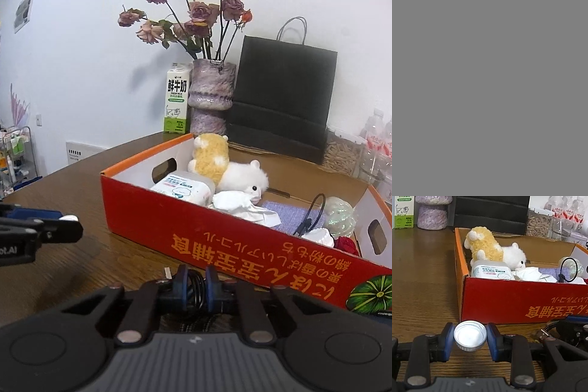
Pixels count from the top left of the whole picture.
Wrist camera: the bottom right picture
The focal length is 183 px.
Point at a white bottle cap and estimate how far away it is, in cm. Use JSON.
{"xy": [469, 336], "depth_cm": 14.1}
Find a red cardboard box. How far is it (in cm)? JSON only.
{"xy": [521, 299], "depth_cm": 21.9}
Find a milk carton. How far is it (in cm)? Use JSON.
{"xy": [404, 196], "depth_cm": 56.7}
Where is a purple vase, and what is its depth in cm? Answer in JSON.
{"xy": [433, 196], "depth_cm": 55.2}
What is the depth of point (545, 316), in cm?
24.3
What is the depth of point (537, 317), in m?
0.242
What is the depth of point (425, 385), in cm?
5.7
